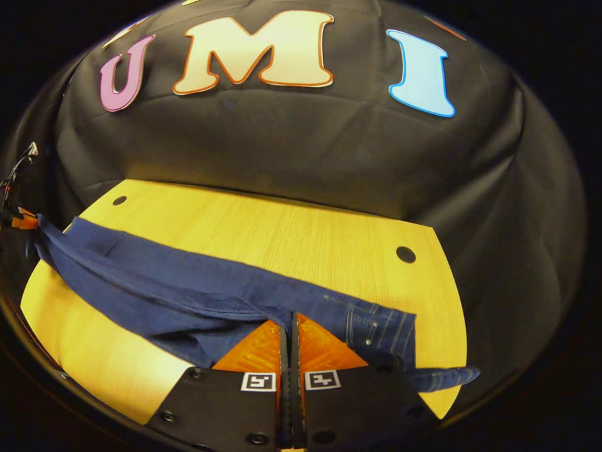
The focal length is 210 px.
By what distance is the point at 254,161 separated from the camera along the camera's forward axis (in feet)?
1.581

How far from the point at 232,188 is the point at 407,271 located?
512 mm

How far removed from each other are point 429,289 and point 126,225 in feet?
2.477

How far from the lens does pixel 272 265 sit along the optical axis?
0.370m

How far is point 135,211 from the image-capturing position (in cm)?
43.7

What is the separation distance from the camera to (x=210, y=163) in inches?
19.37

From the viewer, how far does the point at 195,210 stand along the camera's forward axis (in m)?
0.469

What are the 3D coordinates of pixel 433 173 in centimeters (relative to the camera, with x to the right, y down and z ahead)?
(35.8, -16.1, 44.6)

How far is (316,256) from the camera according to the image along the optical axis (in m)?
0.401

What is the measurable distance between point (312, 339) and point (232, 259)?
0.970 ft

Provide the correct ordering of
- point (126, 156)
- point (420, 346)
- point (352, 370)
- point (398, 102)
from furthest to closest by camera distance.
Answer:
1. point (126, 156)
2. point (398, 102)
3. point (420, 346)
4. point (352, 370)

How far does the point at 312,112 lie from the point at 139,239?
0.491 metres

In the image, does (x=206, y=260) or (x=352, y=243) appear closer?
(x=206, y=260)

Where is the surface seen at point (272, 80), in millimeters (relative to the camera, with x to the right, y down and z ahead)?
(-54, -364, 334)

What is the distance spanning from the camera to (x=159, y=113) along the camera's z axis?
376 mm

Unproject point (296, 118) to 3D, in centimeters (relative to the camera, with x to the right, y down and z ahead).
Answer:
(-0.6, -27.3, 39.9)

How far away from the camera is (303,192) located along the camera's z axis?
20.97 inches

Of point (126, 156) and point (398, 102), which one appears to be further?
point (126, 156)

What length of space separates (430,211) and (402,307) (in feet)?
1.224

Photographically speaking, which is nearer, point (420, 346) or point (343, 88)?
point (420, 346)

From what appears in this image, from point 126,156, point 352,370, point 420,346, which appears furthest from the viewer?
point 126,156

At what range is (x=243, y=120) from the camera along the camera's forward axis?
16.03 inches

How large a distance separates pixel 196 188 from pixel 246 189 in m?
0.165
